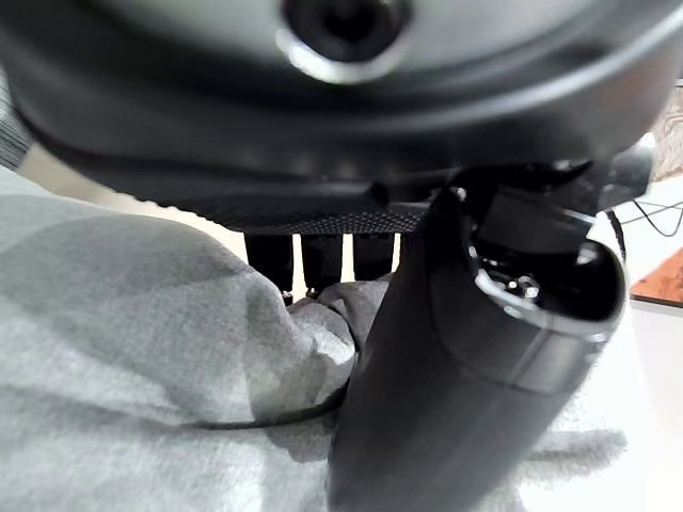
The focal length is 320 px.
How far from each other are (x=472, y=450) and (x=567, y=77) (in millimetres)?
71

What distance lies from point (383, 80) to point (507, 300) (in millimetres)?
40

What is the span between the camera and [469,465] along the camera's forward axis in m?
0.074

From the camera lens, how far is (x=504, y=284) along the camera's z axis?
0.064 metres

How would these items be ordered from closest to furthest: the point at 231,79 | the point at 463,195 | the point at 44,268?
the point at 231,79
the point at 463,195
the point at 44,268

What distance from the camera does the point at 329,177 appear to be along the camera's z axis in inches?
2.44

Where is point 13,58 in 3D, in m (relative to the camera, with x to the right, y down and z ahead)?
(-0.049, -0.030, 0.044)

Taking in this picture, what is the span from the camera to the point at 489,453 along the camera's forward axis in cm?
7.1

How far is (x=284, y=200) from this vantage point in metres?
0.072

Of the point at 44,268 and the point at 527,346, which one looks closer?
the point at 527,346

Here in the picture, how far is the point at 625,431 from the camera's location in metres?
0.095

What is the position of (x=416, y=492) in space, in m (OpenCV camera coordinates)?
(0.015, 0.056, 0.081)

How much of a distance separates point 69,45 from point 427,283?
6.7 centimetres

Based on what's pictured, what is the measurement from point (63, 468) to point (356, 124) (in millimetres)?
102

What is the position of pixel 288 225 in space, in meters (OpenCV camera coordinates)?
(-0.017, -0.011, 0.082)

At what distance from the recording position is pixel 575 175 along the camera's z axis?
0.203 feet

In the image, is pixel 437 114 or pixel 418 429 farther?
pixel 418 429

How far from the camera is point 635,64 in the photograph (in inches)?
1.71

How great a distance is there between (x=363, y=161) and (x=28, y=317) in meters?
0.097

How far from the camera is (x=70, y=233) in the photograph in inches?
3.81

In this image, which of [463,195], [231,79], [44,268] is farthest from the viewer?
[44,268]
